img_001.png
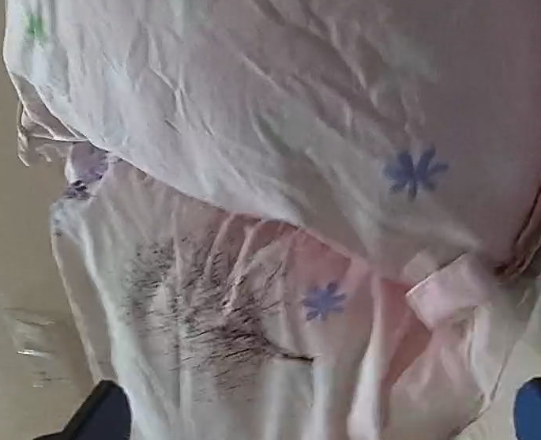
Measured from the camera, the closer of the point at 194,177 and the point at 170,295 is the point at 194,177.
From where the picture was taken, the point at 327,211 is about 8.1 inches away.
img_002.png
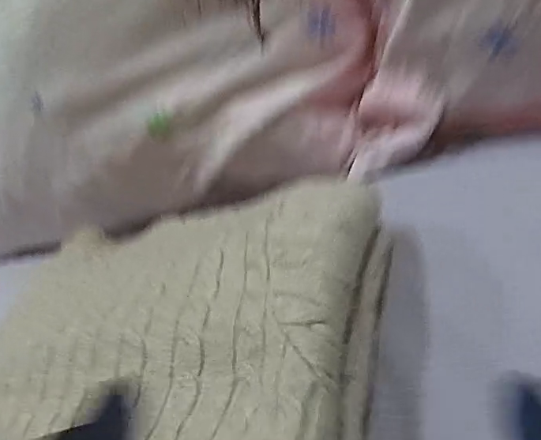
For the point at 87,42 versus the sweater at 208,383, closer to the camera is the sweater at 208,383.
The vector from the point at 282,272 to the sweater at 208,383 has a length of 2.1 inches.
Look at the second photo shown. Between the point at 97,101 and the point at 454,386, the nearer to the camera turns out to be the point at 454,386.
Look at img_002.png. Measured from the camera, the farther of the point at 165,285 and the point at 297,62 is the point at 297,62.
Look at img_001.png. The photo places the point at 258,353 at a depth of 11.7 inches.
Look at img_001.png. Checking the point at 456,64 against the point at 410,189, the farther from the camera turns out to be the point at 410,189.
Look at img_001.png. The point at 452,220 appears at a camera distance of 7.6 inches.
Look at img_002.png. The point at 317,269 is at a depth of 7.2 inches.
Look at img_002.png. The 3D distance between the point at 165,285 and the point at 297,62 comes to 6.7 inches.
